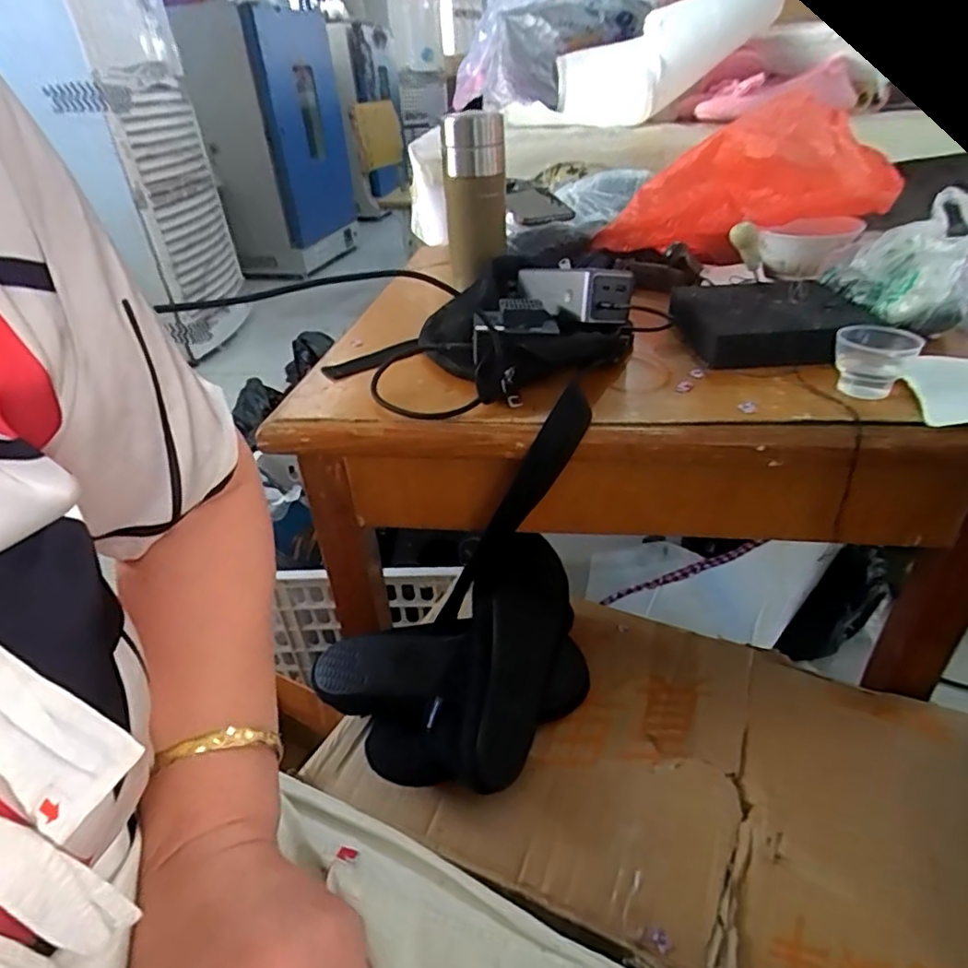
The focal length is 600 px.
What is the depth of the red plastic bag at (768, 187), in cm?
68.7
